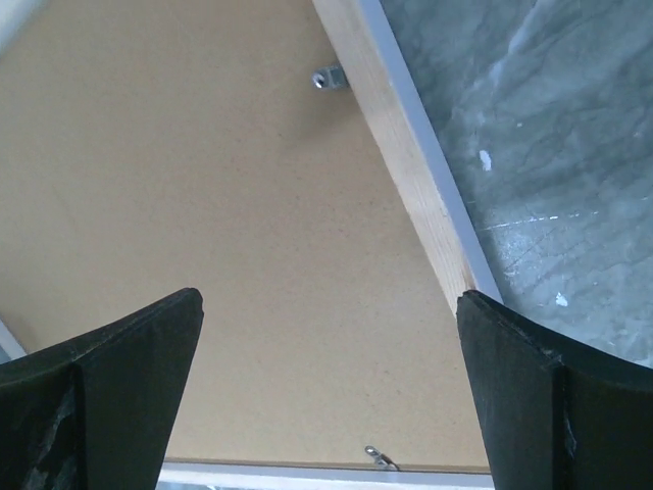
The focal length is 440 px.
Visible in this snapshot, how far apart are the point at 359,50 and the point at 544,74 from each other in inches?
2.63

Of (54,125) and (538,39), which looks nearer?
(538,39)

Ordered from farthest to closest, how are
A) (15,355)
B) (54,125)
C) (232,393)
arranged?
1. (15,355)
2. (232,393)
3. (54,125)

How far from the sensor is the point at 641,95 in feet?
0.453

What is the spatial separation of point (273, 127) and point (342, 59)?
4.6 cm

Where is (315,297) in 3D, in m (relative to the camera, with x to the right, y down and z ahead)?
(-0.005, 0.027, 0.233)

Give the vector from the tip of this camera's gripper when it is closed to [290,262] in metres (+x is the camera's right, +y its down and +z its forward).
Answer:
(-0.019, -0.009, 0.082)

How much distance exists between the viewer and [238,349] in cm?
27.9

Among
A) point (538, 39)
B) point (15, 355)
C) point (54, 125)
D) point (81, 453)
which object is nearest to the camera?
point (81, 453)

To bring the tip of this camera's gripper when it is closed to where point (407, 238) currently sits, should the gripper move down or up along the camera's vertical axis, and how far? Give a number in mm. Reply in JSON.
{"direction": "up", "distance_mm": 21}

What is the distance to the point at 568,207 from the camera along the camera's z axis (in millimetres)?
163

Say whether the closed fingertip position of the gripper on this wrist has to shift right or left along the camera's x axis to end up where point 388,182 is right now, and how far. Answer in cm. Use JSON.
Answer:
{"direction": "right", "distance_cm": 2.5}

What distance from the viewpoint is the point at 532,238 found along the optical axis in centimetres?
17.4

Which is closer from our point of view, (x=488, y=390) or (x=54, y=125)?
(x=488, y=390)

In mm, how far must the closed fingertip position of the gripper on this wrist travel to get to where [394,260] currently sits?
62

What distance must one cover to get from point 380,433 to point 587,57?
21.1cm

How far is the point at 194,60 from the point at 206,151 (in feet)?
0.140

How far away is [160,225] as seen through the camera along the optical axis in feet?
0.865

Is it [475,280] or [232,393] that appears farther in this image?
[232,393]

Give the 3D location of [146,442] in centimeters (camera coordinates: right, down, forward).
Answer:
(-4.4, 4.9, 11.1)

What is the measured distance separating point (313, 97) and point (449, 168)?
0.064m

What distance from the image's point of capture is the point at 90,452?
87mm

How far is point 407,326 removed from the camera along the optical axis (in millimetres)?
213

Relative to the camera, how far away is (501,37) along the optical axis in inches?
5.87

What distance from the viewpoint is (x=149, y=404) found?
0.112 metres

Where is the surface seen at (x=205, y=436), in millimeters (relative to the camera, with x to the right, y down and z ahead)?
(-92, 145, 340)

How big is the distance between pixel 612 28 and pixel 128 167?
0.237 metres
